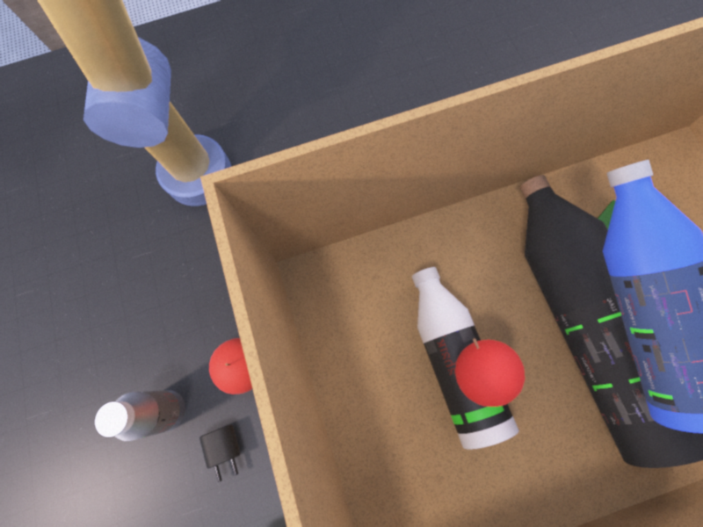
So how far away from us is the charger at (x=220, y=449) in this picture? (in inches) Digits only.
17.1
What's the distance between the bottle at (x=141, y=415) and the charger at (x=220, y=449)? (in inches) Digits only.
3.7
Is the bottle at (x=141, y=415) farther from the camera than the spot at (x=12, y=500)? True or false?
false
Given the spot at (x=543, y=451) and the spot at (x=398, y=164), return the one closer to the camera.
spot at (x=398, y=164)
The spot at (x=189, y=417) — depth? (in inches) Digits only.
18.5
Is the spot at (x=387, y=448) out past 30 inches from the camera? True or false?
false
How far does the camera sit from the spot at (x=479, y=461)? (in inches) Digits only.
17.3
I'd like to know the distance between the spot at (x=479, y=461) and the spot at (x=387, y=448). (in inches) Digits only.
4.0
